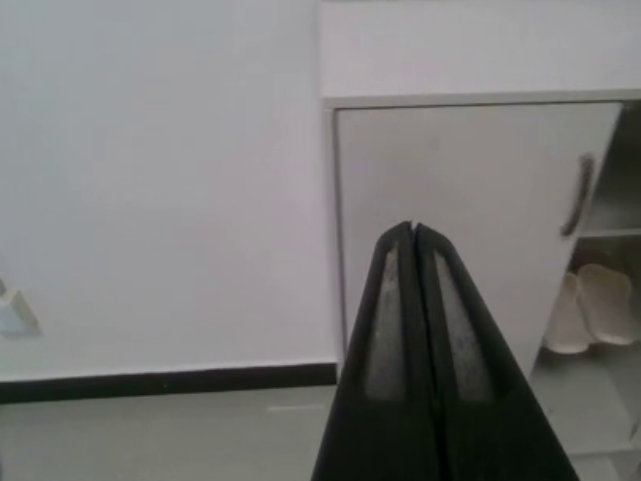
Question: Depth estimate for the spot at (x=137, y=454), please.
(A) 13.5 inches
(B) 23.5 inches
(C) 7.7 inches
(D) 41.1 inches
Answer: D

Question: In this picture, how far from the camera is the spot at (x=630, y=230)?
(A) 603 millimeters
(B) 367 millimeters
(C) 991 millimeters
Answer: A

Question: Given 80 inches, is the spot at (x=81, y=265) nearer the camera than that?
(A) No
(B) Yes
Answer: B

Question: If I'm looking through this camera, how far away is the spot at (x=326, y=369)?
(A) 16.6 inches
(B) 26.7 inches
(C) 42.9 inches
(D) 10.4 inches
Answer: C

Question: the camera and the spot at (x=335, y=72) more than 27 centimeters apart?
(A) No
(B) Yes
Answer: B

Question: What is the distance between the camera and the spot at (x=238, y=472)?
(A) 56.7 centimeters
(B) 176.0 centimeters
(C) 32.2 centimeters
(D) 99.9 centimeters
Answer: D

